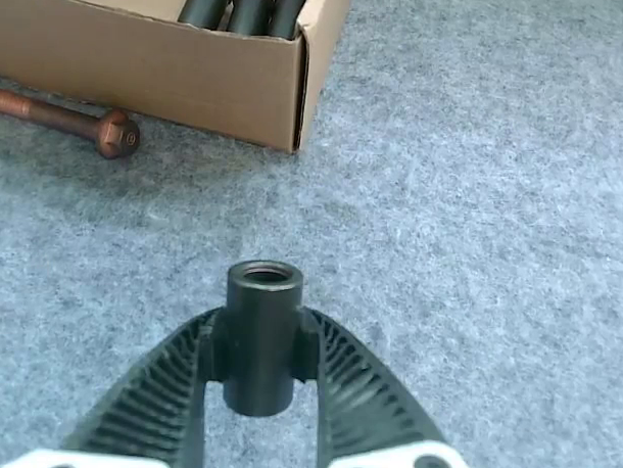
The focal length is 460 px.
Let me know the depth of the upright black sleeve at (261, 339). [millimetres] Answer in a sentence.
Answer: Along the camera's viewing axis, the upright black sleeve at (261, 339) is 110 mm out.
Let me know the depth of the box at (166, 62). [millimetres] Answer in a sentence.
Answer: Along the camera's viewing axis, the box at (166, 62) is 167 mm out.
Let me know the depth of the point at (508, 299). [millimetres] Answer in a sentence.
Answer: Along the camera's viewing axis, the point at (508, 299) is 183 mm out.
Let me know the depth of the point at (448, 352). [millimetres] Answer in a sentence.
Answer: Along the camera's viewing axis, the point at (448, 352) is 172 mm out.
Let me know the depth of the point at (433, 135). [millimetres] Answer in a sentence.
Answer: Along the camera's viewing axis, the point at (433, 135) is 216 mm out.
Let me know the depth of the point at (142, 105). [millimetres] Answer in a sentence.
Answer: Along the camera's viewing axis, the point at (142, 105) is 197 mm out.
